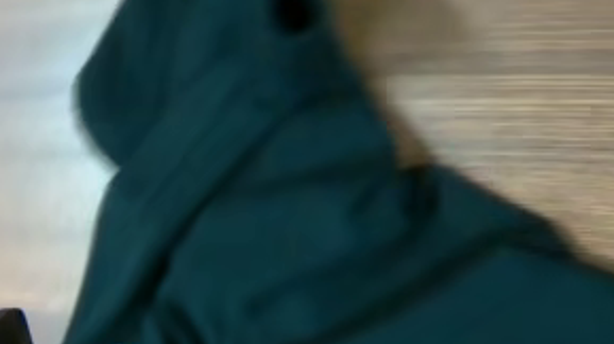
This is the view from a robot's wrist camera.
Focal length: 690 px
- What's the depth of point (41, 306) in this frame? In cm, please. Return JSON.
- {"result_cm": 48.5}
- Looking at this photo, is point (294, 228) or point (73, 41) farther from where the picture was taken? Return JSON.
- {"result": "point (73, 41)"}
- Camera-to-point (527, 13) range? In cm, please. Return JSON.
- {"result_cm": 35.2}
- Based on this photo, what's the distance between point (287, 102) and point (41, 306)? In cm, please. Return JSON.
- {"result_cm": 23.5}
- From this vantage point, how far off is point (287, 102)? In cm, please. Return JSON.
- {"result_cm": 36.9}
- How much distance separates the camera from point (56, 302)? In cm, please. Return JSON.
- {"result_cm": 48.0}
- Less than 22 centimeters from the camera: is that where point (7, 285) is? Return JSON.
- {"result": false}
